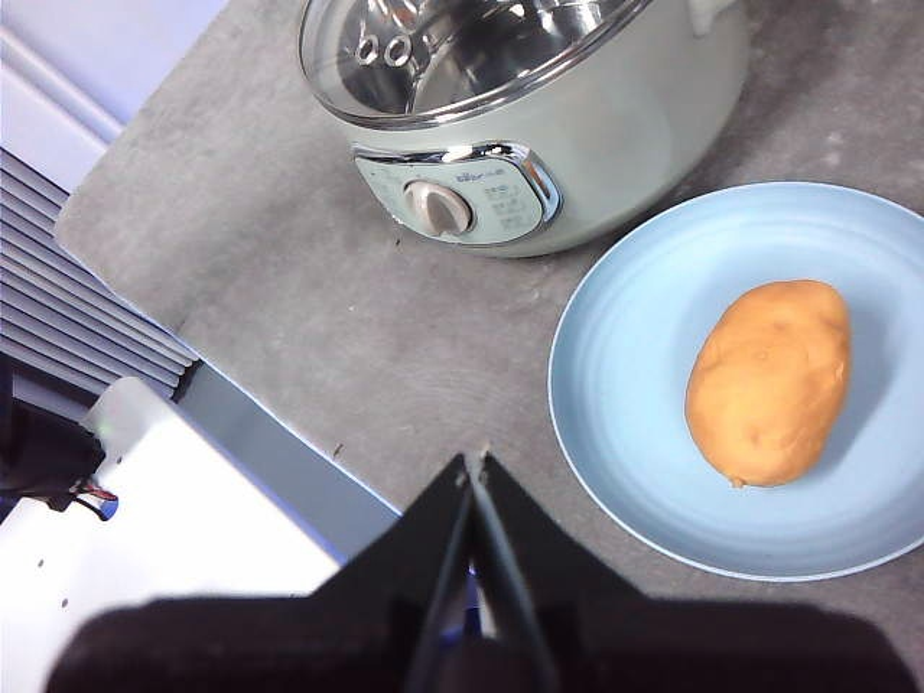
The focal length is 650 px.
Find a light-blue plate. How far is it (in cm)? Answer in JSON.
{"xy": [640, 316], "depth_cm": 36.1}
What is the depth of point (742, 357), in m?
0.273
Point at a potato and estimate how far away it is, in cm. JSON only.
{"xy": [771, 371], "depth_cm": 26.5}
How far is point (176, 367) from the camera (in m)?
1.600
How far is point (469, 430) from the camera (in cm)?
38.1
